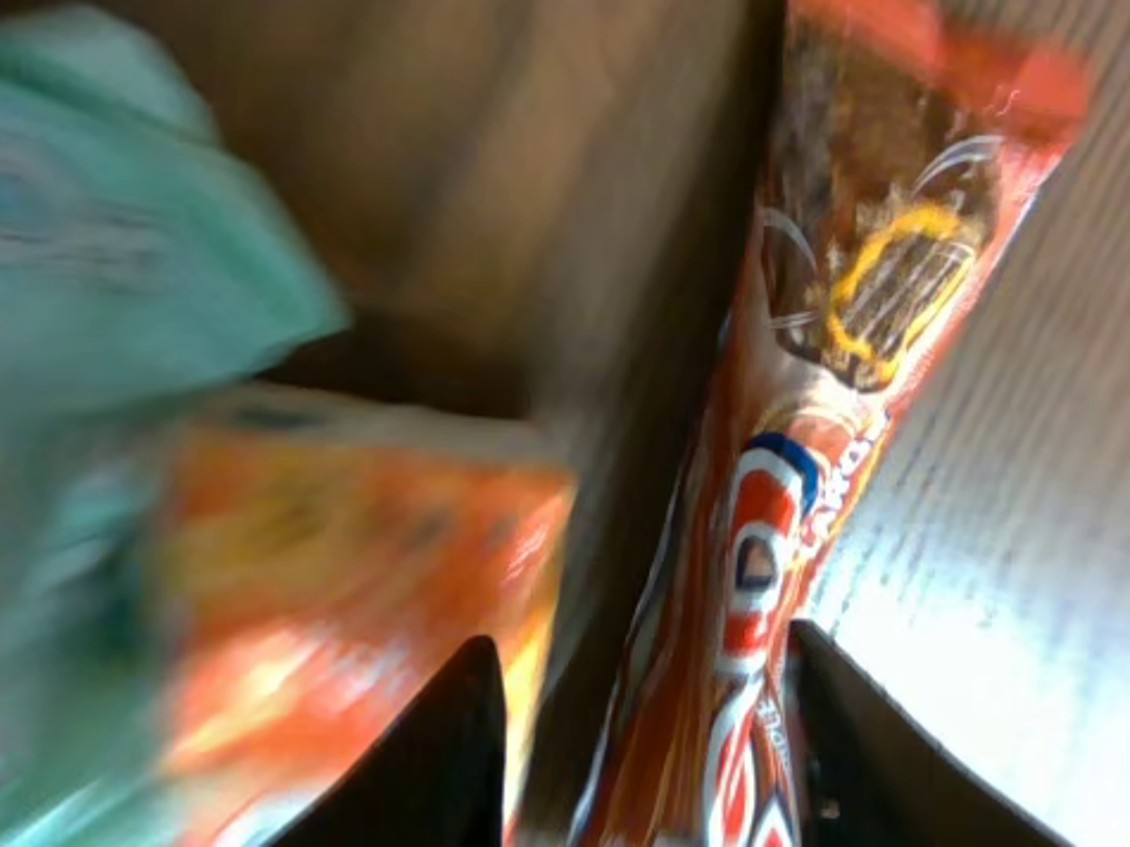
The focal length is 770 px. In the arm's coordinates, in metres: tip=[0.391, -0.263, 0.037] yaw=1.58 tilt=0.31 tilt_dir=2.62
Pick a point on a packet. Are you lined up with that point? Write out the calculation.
Packet: at (928, 110)
Where the gripper would land: (585, 575)
Error right in the image ≈ 0.049 m
Error up in the image ≈ 0.077 m
Image right, in the arm's axes = (cos(yaw), sin(yaw)) = (cos(1.58), sin(1.58)) = (-0.009, 1.000)
Image up, in the arm's axes = (-sin(yaw), cos(yaw)) = (-1.000, -0.009)
Move = error right · image right + error up · image up = 0.049 · (-0.009, 1.000) + 0.077 · (-1.000, -0.009) = (-0.077, 0.048) m
Goal = tip + move = (0.391, -0.263) + (-0.077, 0.048) = (0.314, -0.215) m
Length of the move = √((-0.077)² + 0.048²) = 0.091 m
Lined up (within 0.02 m)? 0.091 ≥ 0.02, so no
